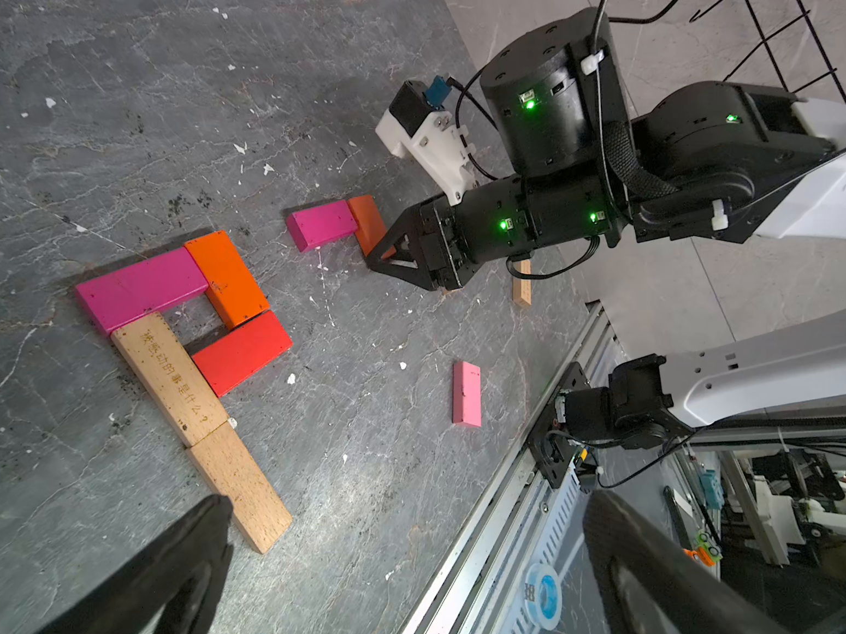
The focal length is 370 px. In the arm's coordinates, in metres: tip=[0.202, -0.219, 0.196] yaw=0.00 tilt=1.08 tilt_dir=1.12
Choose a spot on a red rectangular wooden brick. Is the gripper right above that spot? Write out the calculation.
Red rectangular wooden brick: pixel (238, 356)
Spot straight below the gripper: (219, 511)
Gap right in the picture ≈ -0.011 m, ignoring height (the point only appears right of the landing spot because of the viewpoint)
Gap up in the picture ≈ 0.083 m
Picture right, in the arm's axes = (cos(yaw), sin(yaw)) = (cos(0.00), sin(0.00)) = (1.000, 0.000)
Picture up, in the arm's axes = (-sin(yaw), cos(yaw)) = (0.000, 1.000)
Move = gap right × picture right + gap up × picture up = -0.011 × (1.000, 0.000) + 0.083 × (0.000, 1.000) = (-0.011, 0.083) m
Target = tip + move = (0.202, -0.219) + (-0.011, 0.083) = (0.191, -0.136) m
Length of the move = √((-0.011)² + 0.083²) = 0.084 m
Lined up (within 0.02 m)? 0.084 ≥ 0.02, so no
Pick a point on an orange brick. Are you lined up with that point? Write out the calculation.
Orange brick: pixel (234, 294)
Spot straight below the gripper: (219, 511)
Gap right in the picture ≈ -0.022 m, ignoring height (the point only appears right of the landing spot because of the viewpoint)
Gap up in the picture ≈ 0.122 m
Picture right, in the arm's axes = (cos(yaw), sin(yaw)) = (cos(0.00), sin(0.00)) = (1.000, 0.000)
Picture up, in the arm's axes = (-sin(yaw), cos(yaw)) = (0.000, 1.000)
Move = gap right × picture right + gap up × picture up = -0.022 × (1.000, 0.000) + 0.122 × (0.000, 1.000) = (-0.022, 0.122) m
Target = tip + move = (0.202, -0.219) + (-0.022, 0.122) = (0.180, -0.097) m
Length of the move = √((-0.022)² + 0.122²) = 0.124 m
Lined up (within 0.02 m)? 0.124 ≥ 0.02, so no
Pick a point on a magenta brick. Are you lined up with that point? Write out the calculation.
Magenta brick: pixel (158, 282)
Spot straight below the gripper: (219, 511)
Gap right in the picture ≈ -0.064 m
Gap up in the picture ≈ 0.114 m
Picture right, in the arm's axes = (cos(yaw), sin(yaw)) = (cos(0.00), sin(0.00)) = (1.000, 0.000)
Picture up, in the arm's axes = (-sin(yaw), cos(yaw)) = (0.000, 1.000)
Move = gap right × picture right + gap up × picture up = -0.064 × (1.000, 0.000) + 0.114 × (0.000, 1.000) = (-0.064, 0.114) m
Target = tip + move = (0.202, -0.219) + (-0.064, 0.114) = (0.138, -0.105) m
Length of the move = √((-0.064)² + 0.114²) = 0.131 m
Lined up (within 0.02 m)? 0.131 ≥ 0.02, so no
